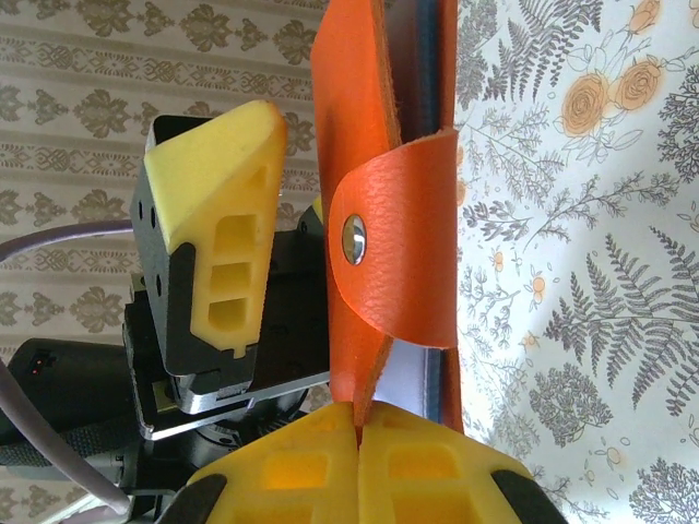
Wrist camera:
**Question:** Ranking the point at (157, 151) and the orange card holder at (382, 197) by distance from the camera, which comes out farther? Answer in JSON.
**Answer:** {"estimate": "point at (157, 151)"}

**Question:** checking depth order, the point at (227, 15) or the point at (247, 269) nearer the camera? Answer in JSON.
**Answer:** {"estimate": "point at (247, 269)"}

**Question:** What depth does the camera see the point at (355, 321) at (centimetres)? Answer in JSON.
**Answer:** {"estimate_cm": 9.1}

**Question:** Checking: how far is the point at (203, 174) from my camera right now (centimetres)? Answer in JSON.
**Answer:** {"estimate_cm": 9.6}

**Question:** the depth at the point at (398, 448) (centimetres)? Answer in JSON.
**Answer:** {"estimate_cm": 7.0}

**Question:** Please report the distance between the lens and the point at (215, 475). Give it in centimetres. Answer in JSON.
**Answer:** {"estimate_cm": 6.3}

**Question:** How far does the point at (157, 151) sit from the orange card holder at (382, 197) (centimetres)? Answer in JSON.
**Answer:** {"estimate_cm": 6.3}

